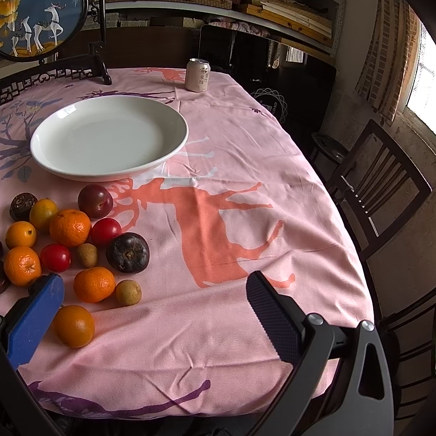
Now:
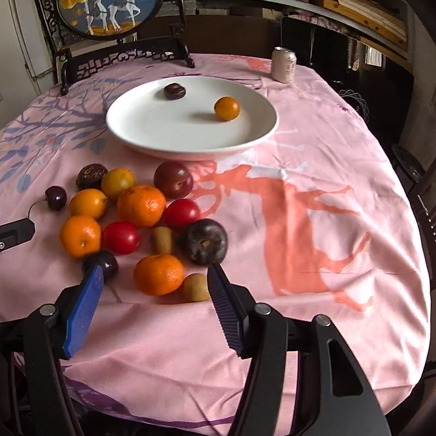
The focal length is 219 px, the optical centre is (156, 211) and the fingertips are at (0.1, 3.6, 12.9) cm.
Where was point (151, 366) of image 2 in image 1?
[108, 363]
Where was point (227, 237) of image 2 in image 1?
[148, 245]
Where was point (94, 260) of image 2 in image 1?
[37, 283]
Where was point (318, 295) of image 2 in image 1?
[238, 281]
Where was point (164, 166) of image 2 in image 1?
[86, 190]
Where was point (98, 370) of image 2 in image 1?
[66, 378]
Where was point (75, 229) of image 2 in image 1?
[14, 261]
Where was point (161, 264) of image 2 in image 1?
[94, 276]
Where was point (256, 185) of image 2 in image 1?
[169, 195]
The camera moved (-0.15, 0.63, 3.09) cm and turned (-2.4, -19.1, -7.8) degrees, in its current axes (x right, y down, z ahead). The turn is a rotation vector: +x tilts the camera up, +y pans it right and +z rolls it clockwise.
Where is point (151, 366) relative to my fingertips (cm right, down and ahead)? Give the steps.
In image 1: (108, 363)
Lens distortion: noticeable, but triangulation still works here
Corrected for the turn = (108, 363) rotated by (2.4, 19.1, 7.8) degrees = (163, 343)
Shift in y = 343 − 366 = -23 px
Pixels from centre = 343 − 211 = 132 px
Depth = (focal length × move down − pixels from centre × move ahead) ÷ shift = (219 × 0.63 − 132 × 3.09) ÷ (-23) = (137.97 − 407.88) ÷ (-23) = -269.91 ÷ (-23) = 11.7 cm
Right of the camera ≈ -0.3 cm
Down from the camera ≈ 10.1 cm
From the fingertips = (right, down, depth) − fingertips = (-0.3, 10.1, 11.7) − (0.1, 3.6, 12.9) = (-0.4, 6.5, -1.2) cm
If I closed now, would that point be between the fingertips? no
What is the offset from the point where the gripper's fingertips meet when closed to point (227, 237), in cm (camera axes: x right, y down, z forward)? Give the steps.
In image 1: (148, 245)
Lens distortion: too large to triangulate
Depth by eye ≈ 17.5 cm
Right of the camera ≈ 5.9 cm
Down from the camera ≈ 2.2 cm
From the fingertips = (right, down, depth) − fingertips = (5.9, 2.2, 17.5) − (0.1, 3.6, 12.9) = (5.8, -1.4, 4.6) cm
If I closed now, would that point be between the fingertips? no
